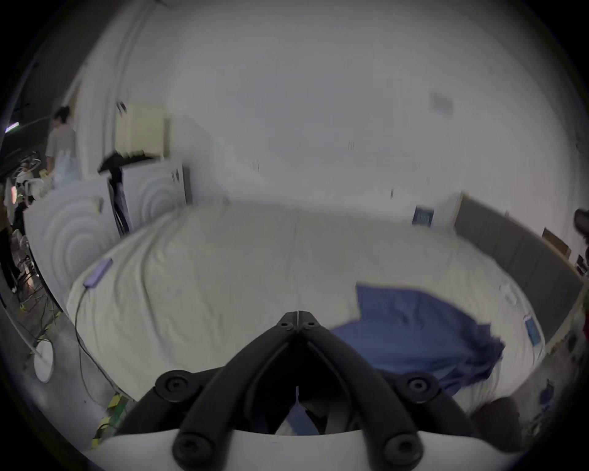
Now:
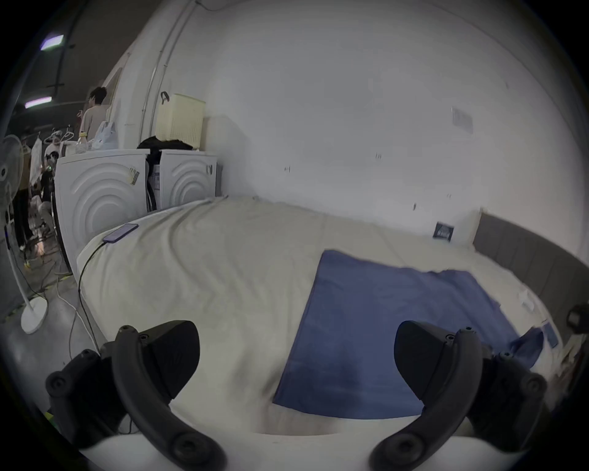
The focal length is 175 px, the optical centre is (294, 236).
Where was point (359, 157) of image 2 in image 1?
[331, 146]
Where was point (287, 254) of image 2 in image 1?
[258, 279]
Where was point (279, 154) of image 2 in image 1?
[246, 150]
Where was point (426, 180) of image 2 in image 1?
[403, 165]
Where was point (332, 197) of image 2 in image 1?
[305, 190]
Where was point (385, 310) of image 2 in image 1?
[356, 335]
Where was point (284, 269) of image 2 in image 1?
[255, 300]
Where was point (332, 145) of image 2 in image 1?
[300, 136]
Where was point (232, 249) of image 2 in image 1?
[203, 282]
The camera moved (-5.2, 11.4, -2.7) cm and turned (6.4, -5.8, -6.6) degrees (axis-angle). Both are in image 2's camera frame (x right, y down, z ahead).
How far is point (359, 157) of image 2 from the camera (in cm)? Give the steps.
Same point in image 1: (331, 146)
Lens distortion: too large to triangulate
Estimated depth ≈ 108.4 cm
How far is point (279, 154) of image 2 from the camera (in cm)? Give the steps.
Same point in image 1: (246, 150)
Lens distortion: too large to triangulate
Estimated depth ≈ 125.3 cm
